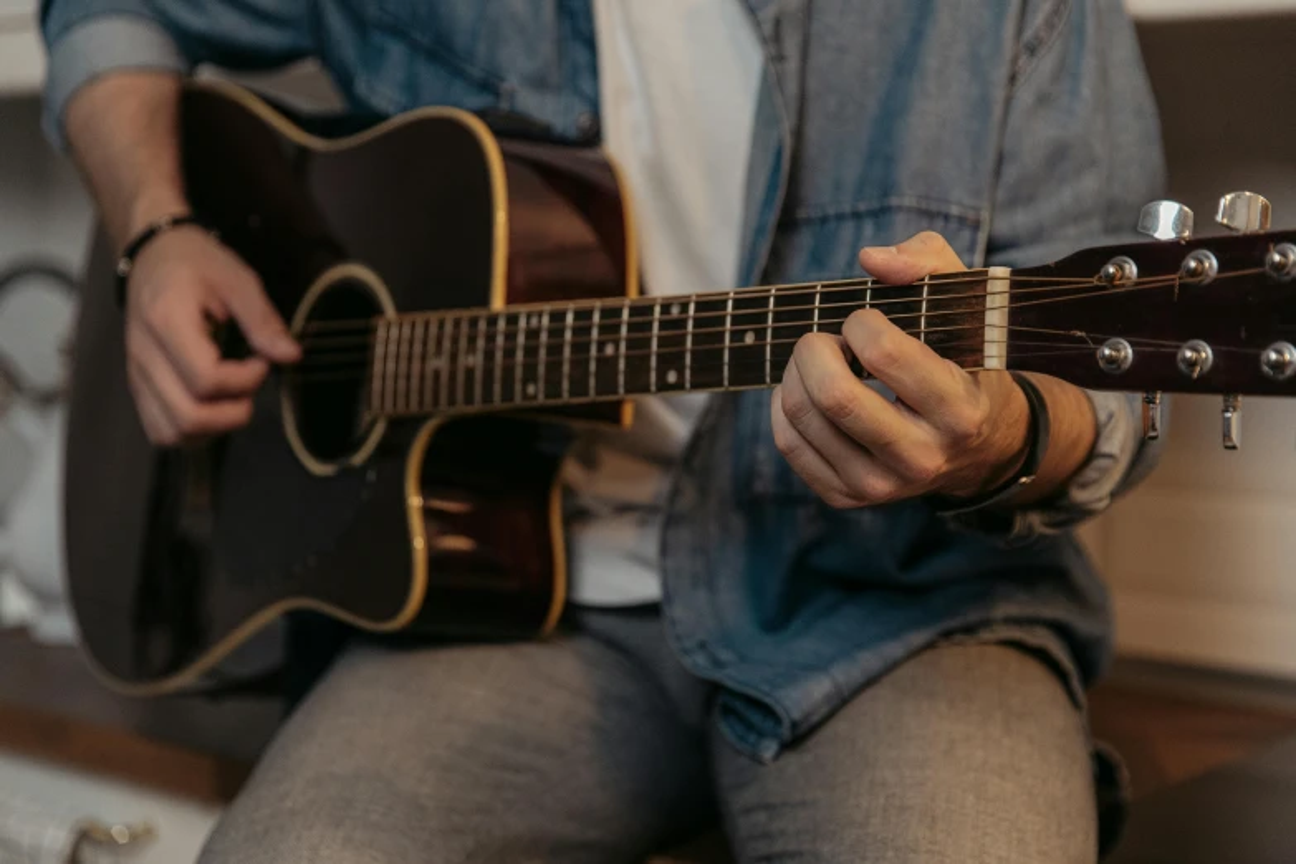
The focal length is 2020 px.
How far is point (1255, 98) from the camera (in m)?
1.371
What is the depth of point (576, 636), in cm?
123.0
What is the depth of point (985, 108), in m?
1.095
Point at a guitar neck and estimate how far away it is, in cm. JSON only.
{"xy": [659, 343], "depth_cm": 102.7}
